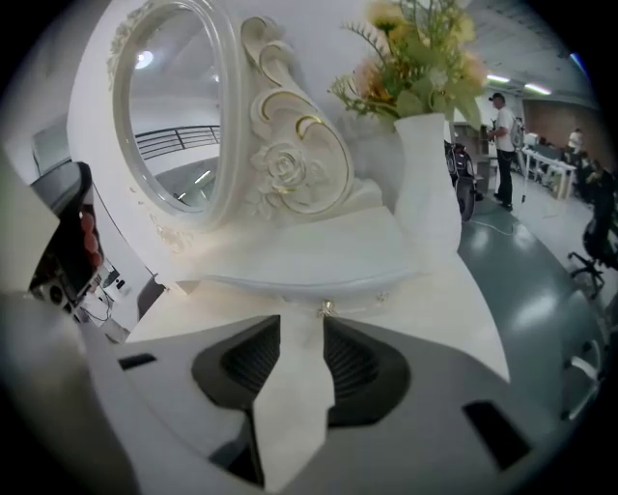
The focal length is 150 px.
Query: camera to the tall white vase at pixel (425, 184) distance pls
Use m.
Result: 0.144 m
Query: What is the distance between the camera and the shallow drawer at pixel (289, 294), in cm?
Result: 15.3 cm
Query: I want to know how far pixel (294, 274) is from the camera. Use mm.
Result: 162 mm
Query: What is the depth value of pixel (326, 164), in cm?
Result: 19.2 cm
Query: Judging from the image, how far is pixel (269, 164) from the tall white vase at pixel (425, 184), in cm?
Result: 21.1 cm
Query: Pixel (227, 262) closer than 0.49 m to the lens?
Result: yep
